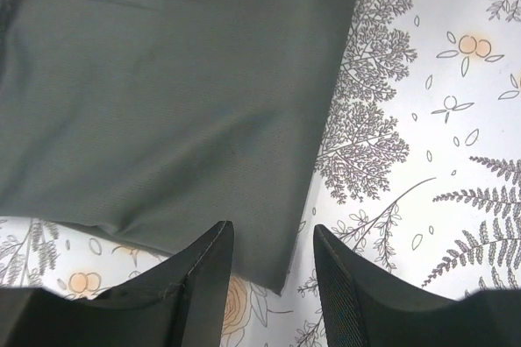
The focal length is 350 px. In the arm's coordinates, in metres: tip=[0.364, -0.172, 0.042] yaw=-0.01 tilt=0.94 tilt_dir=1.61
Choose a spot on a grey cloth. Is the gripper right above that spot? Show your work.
Grey cloth: at (164, 98)
Spot straight below the gripper: (274, 227)
Offset right in the image ≈ -0.058 m
Offset up in the image ≈ 0.066 m
Image right, in the arm's axes = (cos(yaw), sin(yaw)) = (cos(-0.01), sin(-0.01)) = (1.000, -0.010)
Image up, in the arm's axes = (-sin(yaw), cos(yaw)) = (0.010, 1.000)
Move = offset right * image right + offset up * image up = -0.058 * (1.000, -0.010) + 0.066 * (0.010, 1.000) = (-0.057, 0.067) m
Goal = tip + move = (0.364, -0.172) + (-0.057, 0.067) = (0.307, -0.105) m
Length of the move = sqrt((-0.057)^2 + 0.067^2) = 0.088 m
Lined up (within 0.02 m)? 0.088 >= 0.02, so no
